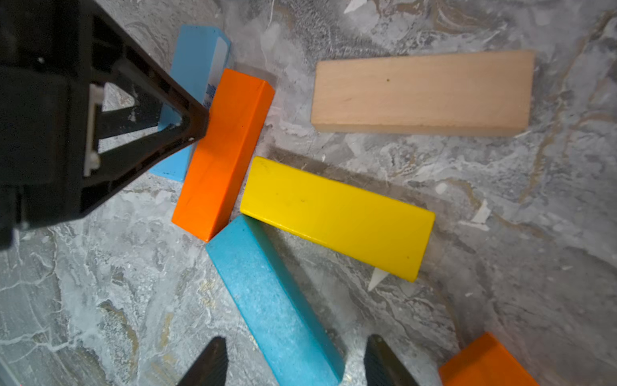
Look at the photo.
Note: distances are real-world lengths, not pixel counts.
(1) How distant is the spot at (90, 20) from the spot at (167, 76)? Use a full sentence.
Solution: The distance of the spot at (167, 76) from the spot at (90, 20) is about 4 cm.
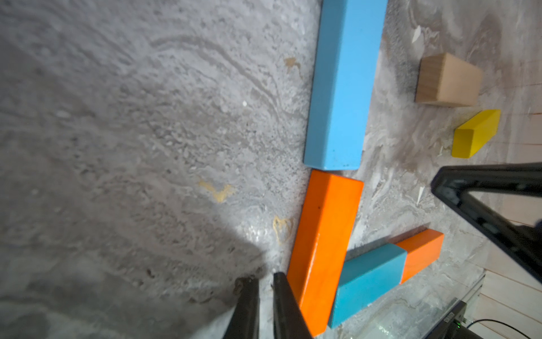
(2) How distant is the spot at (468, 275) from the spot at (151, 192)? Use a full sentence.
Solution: The distance of the spot at (151, 192) from the spot at (468, 275) is about 60 cm.
